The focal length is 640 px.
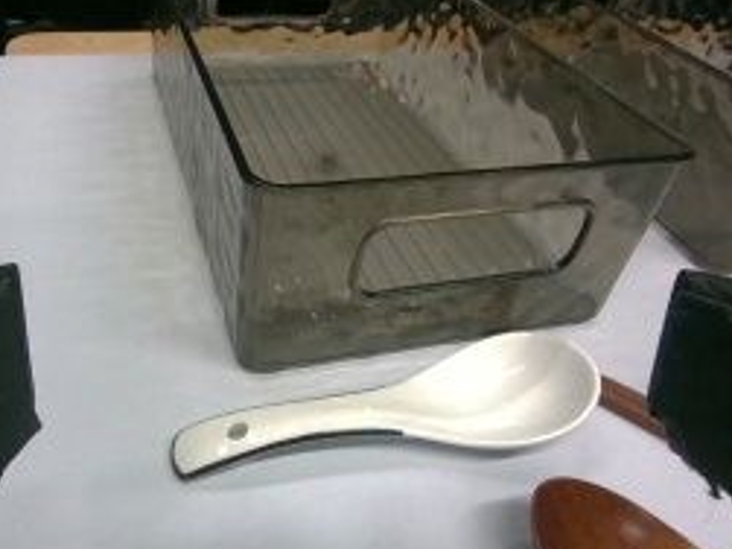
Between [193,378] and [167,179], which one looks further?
[167,179]

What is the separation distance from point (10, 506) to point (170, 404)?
5.5 cm

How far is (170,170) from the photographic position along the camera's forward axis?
0.31m

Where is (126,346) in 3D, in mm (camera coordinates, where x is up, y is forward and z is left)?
(-25, 216, 85)

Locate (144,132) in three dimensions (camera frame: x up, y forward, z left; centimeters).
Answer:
(7.7, 32.9, 12.0)

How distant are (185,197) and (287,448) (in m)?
0.14

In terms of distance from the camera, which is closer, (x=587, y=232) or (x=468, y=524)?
(x=468, y=524)

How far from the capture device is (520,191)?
0.20 m

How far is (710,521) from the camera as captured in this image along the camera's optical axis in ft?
0.68

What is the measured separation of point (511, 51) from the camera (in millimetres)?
305

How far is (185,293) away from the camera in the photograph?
24.2 cm

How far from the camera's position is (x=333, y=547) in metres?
0.17

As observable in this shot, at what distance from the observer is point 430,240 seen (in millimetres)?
291

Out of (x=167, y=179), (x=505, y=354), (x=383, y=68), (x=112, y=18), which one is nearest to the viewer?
(x=505, y=354)

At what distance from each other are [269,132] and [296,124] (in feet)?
0.06

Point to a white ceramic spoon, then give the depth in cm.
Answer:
[421, 404], 20.5 cm

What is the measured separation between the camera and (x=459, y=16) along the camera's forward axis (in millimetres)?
341

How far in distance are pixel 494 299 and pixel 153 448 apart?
12.7 centimetres
